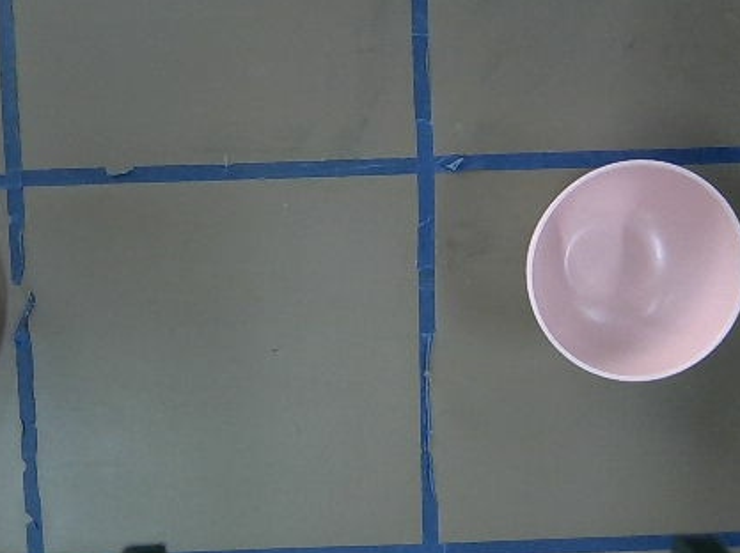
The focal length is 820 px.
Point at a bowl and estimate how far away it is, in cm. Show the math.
Position in the image: (639, 247)
Endpoints: (637, 160), (637, 380)
Span in pixels = 380 − 160 = 220 px
True span ≈ 12.1 cm
Distance = focal length × true span ÷ span in pixels = 820 × 12.1 ÷ 220 = 45.1 cm
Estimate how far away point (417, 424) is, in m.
0.502
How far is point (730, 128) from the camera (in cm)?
48.9
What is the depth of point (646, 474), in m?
0.507
